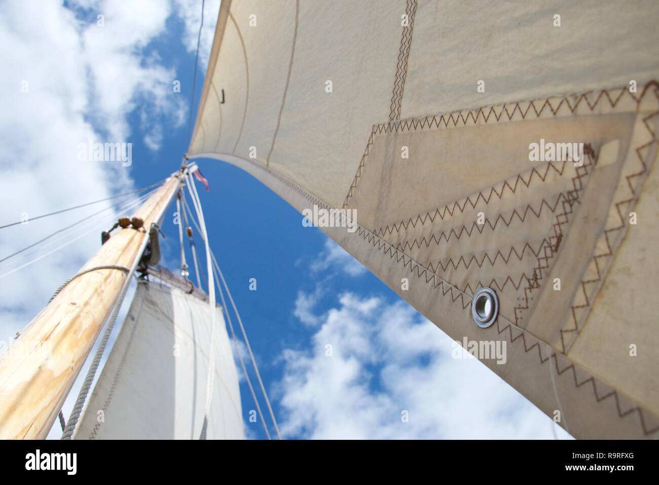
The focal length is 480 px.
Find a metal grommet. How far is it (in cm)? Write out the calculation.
Pixel: (485, 307)
Opposite edges: (483, 328), (486, 286)
Size in pixels = √((486 - 483)² + (328 - 286)²) = 42 px
True size ≈ 4.0 cm
Distance = focal length × true size / size in pixels = 480 × 4.0 / 42 = 45.7 cm
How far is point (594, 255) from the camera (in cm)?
40.3
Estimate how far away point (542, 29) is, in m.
0.459
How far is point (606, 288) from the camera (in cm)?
39.8
